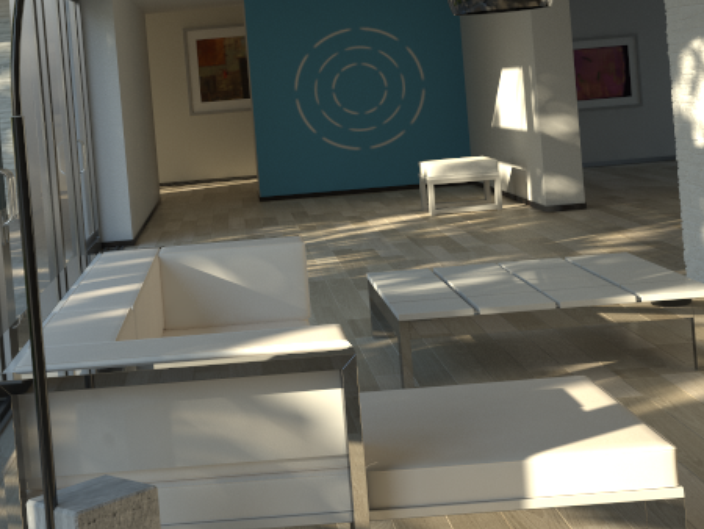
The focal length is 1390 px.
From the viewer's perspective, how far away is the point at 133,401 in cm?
306

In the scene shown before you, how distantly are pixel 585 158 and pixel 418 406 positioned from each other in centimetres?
1297

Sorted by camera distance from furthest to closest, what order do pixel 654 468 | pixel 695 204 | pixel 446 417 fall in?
pixel 695 204, pixel 446 417, pixel 654 468

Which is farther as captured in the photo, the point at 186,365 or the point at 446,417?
the point at 446,417

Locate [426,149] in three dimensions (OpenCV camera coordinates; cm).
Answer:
(79, -124, 1504)

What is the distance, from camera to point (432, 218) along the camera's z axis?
39.2 ft

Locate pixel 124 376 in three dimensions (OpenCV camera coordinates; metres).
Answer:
(-0.49, 0.24, 2.96)

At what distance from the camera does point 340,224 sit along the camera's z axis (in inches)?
472

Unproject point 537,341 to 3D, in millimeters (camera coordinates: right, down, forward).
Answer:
(807, 333, 6338)

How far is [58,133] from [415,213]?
444 centimetres

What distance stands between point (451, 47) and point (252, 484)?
1221 cm

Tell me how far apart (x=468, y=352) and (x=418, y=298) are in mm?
499

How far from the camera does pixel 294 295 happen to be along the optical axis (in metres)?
5.07

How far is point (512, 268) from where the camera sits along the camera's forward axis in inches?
255

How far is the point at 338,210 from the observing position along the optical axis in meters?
13.3

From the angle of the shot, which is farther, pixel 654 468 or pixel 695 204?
pixel 695 204

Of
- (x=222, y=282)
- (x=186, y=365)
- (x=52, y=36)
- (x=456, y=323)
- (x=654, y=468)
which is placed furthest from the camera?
(x=52, y=36)

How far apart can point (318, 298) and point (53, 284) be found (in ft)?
11.9

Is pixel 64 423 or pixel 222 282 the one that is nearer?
pixel 64 423

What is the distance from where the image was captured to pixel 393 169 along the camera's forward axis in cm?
1504

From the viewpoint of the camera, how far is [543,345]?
20.5ft

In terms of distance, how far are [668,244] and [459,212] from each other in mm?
3169

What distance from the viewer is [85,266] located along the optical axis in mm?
4863
